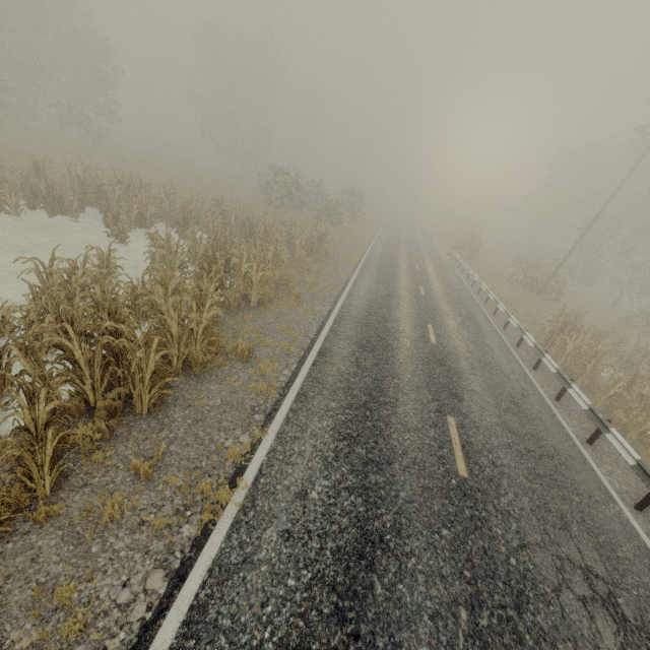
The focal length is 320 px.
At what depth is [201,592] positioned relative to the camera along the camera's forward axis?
3602 mm

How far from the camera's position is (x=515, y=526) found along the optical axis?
5.40 meters

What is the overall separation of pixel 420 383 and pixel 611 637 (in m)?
5.25

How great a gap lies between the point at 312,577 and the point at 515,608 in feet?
8.92

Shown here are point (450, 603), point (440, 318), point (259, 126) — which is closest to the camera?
point (450, 603)

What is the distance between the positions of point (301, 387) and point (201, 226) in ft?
45.7

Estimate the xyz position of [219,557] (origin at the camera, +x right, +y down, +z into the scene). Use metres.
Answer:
(-1.28, 2.82, 3.95)

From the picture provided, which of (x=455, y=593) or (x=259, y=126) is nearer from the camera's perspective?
(x=455, y=593)

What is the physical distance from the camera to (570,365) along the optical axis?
1334 centimetres

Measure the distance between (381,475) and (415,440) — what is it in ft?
4.54

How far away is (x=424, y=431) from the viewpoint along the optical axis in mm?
6961

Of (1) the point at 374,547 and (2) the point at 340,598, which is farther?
(1) the point at 374,547

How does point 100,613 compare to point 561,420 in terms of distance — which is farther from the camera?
point 561,420

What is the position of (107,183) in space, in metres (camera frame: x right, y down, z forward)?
(-10.16, -6.61, 15.16)

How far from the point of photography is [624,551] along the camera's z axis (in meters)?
5.64

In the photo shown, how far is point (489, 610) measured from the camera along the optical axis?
13.5 ft

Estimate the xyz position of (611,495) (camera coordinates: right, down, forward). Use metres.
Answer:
(6.15, 3.65, 6.96)

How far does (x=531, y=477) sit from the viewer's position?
660 cm

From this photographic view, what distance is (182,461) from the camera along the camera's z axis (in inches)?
202

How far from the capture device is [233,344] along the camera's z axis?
8.17 m

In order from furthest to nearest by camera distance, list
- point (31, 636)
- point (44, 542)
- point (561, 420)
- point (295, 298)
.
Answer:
point (295, 298) > point (561, 420) > point (44, 542) > point (31, 636)
